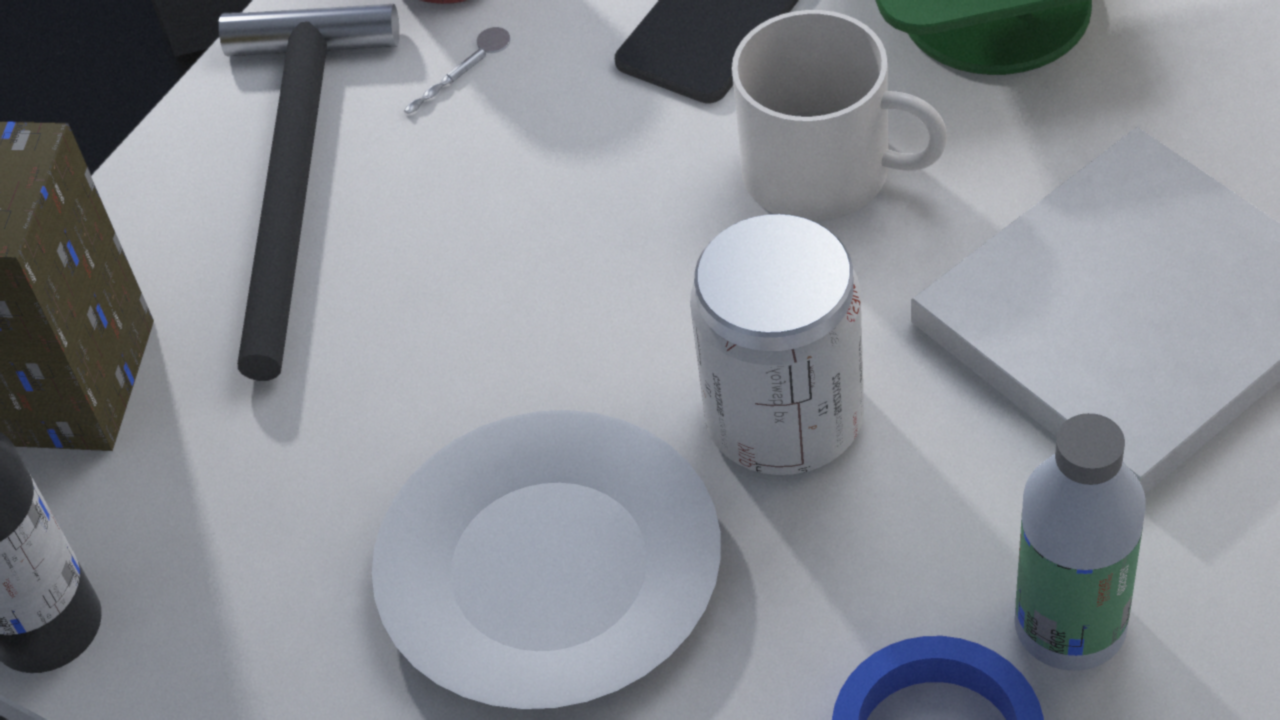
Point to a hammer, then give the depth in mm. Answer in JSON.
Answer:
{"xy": [291, 151], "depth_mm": 1333}

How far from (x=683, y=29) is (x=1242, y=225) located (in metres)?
0.37

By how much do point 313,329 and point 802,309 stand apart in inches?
12.74

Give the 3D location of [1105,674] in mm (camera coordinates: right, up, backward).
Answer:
(229, -155, -1097)

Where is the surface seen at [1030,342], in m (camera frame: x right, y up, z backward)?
(0.210, 0.009, -1.197)

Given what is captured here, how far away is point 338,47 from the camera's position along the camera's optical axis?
4.614 ft

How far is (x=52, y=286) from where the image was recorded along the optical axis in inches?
45.31

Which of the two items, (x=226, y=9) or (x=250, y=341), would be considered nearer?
(x=250, y=341)

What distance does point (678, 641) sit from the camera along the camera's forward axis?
1.11 meters

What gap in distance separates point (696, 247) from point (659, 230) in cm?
2.6

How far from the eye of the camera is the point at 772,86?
1313 mm

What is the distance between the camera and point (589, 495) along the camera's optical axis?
1.19 meters

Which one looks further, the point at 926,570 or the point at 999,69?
the point at 999,69

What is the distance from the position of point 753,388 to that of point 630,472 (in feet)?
0.33

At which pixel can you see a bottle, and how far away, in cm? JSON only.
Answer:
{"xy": [1079, 547], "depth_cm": 101.3}

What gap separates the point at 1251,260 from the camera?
1.22 metres

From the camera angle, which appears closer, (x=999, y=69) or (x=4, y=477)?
(x=4, y=477)

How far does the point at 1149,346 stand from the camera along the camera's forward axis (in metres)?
1.19

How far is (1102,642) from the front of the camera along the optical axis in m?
1.08
